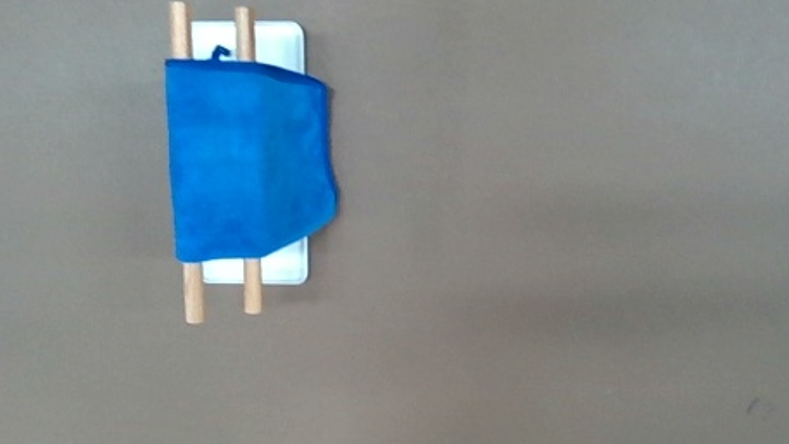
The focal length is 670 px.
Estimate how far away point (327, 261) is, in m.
0.648
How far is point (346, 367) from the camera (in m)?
0.667
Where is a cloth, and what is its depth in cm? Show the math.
Position in the image: (254, 189)
Edges: (246, 62), (257, 258)
Size in the image = √((257 - 246)² + (258 - 62)²) = 196 px
Real size ≈ 15.2 cm
Depth = focal length · real size / size in the image = 670 · 15.2 / 196 = 52.0 cm
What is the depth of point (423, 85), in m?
0.616
